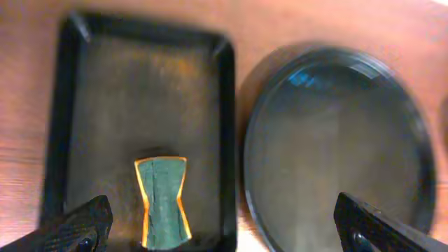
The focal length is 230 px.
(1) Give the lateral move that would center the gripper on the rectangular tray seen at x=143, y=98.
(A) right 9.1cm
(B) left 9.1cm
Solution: (B) left 9.1cm
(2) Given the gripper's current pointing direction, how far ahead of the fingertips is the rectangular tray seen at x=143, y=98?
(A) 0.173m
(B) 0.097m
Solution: (A) 0.173m
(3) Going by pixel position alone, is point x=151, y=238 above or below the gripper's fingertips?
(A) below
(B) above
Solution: (A) below
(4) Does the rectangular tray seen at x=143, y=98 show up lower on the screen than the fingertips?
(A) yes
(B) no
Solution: (B) no
